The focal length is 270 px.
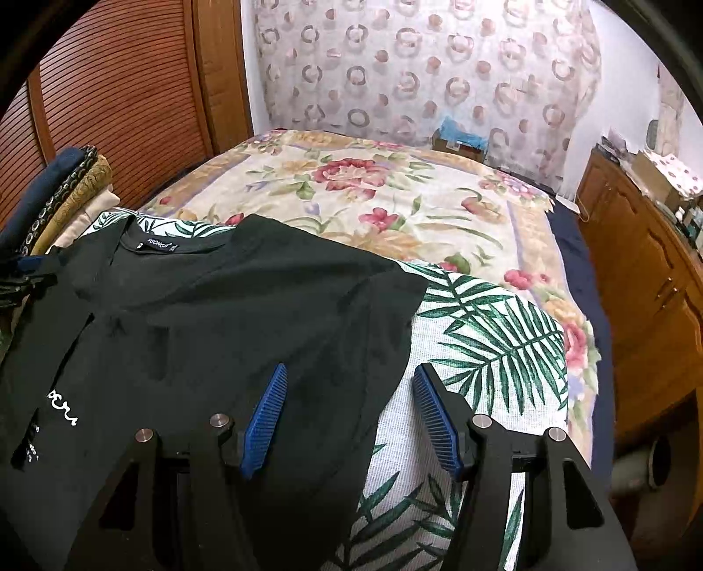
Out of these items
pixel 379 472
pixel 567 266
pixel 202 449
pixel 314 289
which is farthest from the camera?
pixel 567 266

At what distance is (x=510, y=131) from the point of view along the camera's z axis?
1279mm

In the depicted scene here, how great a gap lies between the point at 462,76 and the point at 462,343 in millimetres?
1807

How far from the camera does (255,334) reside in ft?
0.48

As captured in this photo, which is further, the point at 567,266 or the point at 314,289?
the point at 567,266

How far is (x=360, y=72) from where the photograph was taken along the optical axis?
135.9 cm

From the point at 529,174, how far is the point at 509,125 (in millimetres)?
354

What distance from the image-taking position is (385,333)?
0.14m

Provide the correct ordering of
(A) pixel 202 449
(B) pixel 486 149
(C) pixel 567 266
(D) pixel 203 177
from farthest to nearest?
(B) pixel 486 149 > (D) pixel 203 177 > (C) pixel 567 266 > (A) pixel 202 449

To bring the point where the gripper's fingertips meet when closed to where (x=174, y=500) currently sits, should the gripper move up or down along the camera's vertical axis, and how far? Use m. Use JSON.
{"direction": "down", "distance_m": 0.018}

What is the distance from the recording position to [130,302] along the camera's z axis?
0.516 feet

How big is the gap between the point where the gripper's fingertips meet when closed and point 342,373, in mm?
5

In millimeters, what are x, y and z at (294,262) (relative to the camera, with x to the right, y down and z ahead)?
(-36, -21, 170)

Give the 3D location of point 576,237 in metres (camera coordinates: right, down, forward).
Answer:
(0.850, -0.220, 0.758)

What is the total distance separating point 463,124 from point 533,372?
1.81 metres

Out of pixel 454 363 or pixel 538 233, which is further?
pixel 538 233

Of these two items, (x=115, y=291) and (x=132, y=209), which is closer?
(x=115, y=291)

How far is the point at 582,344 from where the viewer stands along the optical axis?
1.385ft

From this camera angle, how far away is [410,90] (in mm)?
1357

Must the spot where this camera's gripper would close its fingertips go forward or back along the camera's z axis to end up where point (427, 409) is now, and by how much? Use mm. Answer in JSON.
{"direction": "back", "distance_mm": 33}

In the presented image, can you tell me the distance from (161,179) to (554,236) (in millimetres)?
1475

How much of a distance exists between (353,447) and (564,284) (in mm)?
762

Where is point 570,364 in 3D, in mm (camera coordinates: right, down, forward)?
(426, 133, 395)

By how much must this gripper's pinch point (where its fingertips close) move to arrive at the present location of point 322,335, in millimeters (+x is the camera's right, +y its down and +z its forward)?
(-16, -15, 16)

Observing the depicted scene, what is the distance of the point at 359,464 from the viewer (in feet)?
0.34

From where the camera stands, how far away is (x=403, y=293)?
162mm

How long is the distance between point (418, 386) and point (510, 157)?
187.4cm
